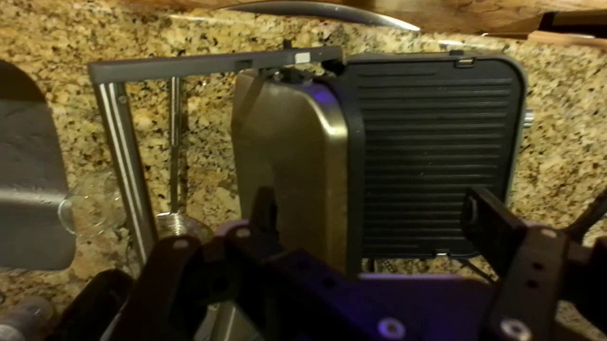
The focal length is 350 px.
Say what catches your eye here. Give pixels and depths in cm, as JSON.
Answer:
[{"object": "sink", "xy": [28, 190], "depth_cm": 86.6}, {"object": "lid", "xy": [294, 147], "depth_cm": 28.0}, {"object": "plate ribs", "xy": [433, 152], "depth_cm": 46.5}, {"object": "handle bar", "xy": [125, 170], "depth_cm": 25.7}]

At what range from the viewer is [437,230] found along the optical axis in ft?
1.667

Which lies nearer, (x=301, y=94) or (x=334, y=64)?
(x=301, y=94)

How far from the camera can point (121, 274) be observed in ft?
2.108

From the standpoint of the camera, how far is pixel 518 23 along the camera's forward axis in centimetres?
140.5

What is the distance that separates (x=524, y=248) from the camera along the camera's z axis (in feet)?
0.334

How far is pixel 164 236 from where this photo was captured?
2.034 ft

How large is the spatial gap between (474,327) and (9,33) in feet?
2.202

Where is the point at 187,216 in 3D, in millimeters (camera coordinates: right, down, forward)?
(-207, 78, 608)

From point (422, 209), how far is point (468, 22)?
1231mm

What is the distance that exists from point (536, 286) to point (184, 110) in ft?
1.742

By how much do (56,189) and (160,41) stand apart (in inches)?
23.23

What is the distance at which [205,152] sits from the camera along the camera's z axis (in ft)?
1.853

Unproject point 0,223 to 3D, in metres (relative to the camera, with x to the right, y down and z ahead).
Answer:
(-0.700, 0.119, 0.800)

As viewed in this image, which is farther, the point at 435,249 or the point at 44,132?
the point at 44,132

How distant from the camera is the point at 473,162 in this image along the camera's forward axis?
468mm

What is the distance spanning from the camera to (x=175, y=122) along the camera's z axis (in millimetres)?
531

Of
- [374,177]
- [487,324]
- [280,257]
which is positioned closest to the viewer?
[487,324]
